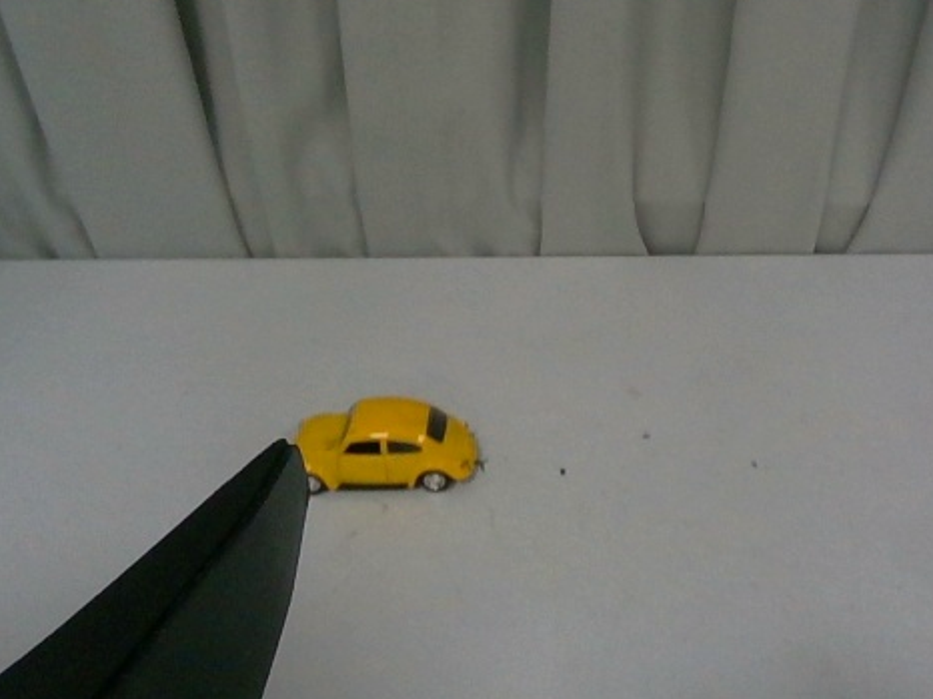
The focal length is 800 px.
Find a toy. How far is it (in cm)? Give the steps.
Pixel: (403, 443)
Edge pixels: (387, 397), (388, 485)
Size in the image = √((388 − 387)² + (485 − 397)²) = 88 px
True size ≈ 4.7 cm
Depth = focal length × true size / size in the image = 800 × 4.7 / 88 = 42.7 cm
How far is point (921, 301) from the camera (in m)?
0.623
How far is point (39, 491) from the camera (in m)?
0.453
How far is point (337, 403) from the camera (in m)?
0.516
